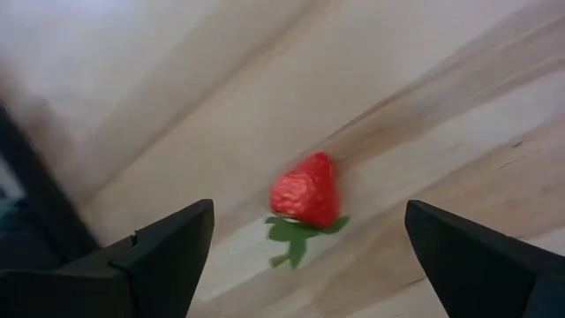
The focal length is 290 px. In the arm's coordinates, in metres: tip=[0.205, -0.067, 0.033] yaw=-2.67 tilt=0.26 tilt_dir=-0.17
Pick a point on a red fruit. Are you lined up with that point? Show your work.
Red fruit: at (305, 198)
Going straight down, the gripper lands at: (317, 195)
Offset right in the image ≈ -0.005 m
Offset up in the image ≈ -0.002 m
Image right, in the arm's axes = (cos(yaw), sin(yaw)) = (cos(-2.67), sin(-2.67)) = (-0.891, -0.454)
Image up, in the arm's axes = (-sin(yaw), cos(yaw)) = (0.454, -0.891)
Move = offset right * image right + offset up * image up = -0.005 * (-0.891, -0.454) + (-0.002) * (0.454, -0.891) = (0.004, 0.004) m
Target = tip + move = (0.205, -0.067) + (0.004, 0.004) = (0.209, -0.063) m
Length of the move = sqrt(0.004^2 + 0.004^2) = 0.006 m
Lined up (within 0.02 m)? 0.006 < 0.02, so yes
